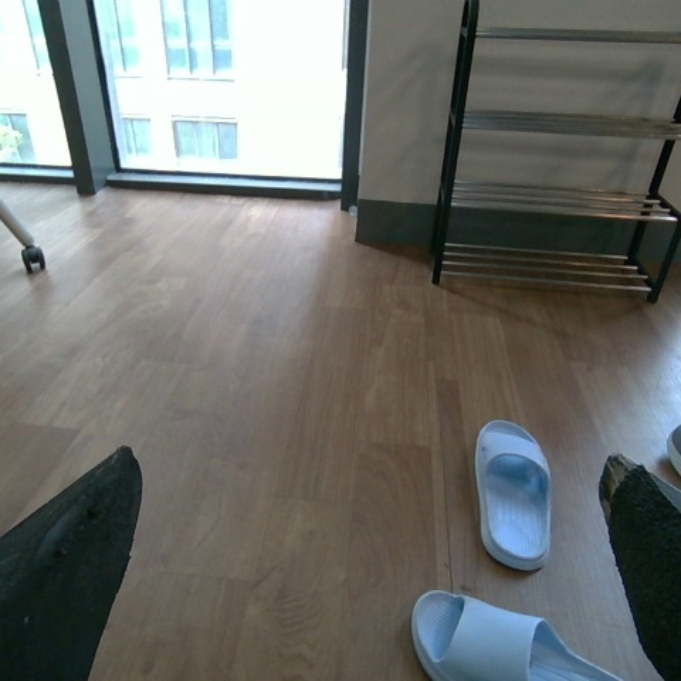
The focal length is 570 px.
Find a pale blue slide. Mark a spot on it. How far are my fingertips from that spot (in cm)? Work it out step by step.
Where the fingertips would meet: at (363, 466), depth ≈ 10.2 cm
Pale blue slide: at (514, 491), depth ≈ 69.5 cm
Ahead = object depth - fingertip depth = 69.5 - 10.2 = 59.3 cm
Right of the fingertips ≈ 23.9 cm
Down from the fingertips ≈ 15.6 cm
Total distance = √(ahead² + right² + down²) = √(59.3² + 23.9² + 15.6²) = 65.8 cm
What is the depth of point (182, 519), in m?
0.697
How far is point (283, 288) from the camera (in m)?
1.222
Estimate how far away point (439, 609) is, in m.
0.550
